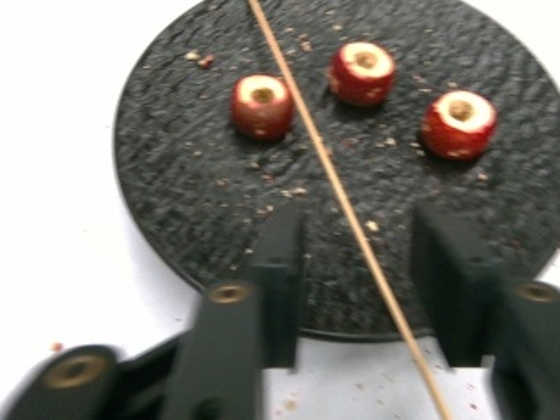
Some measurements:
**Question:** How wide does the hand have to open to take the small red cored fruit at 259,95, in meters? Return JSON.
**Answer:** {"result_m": 0.027}

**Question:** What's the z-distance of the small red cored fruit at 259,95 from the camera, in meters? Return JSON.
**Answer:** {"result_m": 0.173}

